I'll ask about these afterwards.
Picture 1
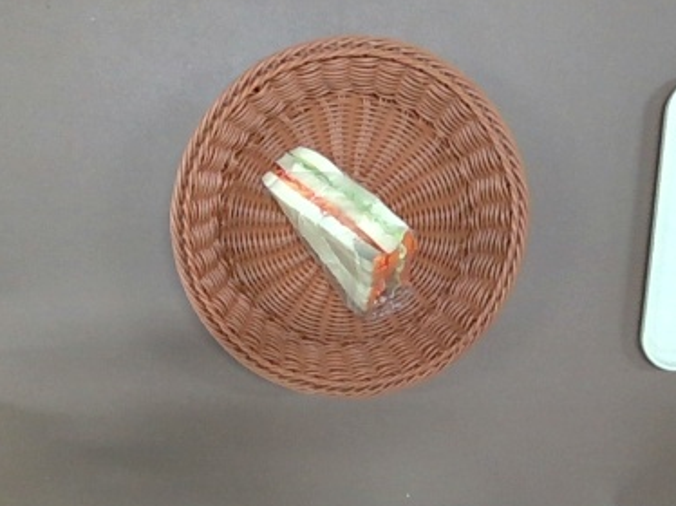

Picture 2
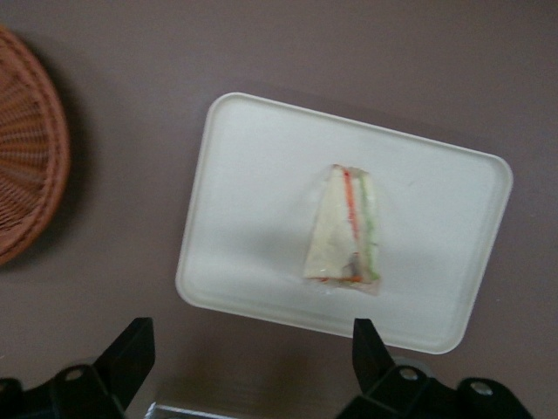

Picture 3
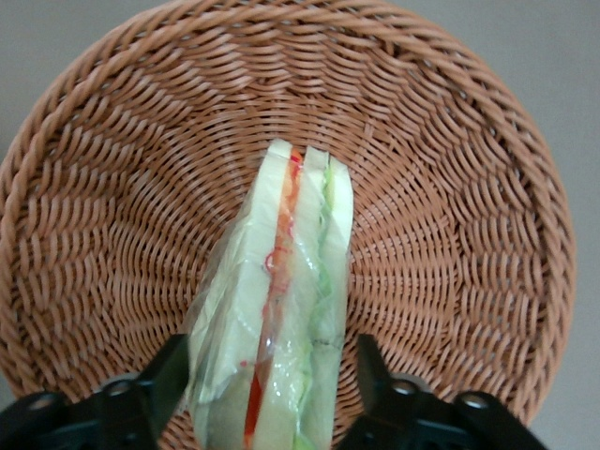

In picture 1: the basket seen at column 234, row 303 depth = 60.7 centimetres
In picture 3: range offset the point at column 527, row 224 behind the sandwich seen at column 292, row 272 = 3.9 centimetres
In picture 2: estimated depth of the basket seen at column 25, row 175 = 39.3 centimetres
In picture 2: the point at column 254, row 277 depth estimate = 42.7 centimetres
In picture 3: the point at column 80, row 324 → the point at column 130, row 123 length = 11.8 centimetres
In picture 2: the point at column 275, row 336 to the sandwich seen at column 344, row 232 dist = 16.4 centimetres
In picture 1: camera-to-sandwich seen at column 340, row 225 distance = 53.3 centimetres
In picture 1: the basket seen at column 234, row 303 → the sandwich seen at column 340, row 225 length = 13.5 centimetres
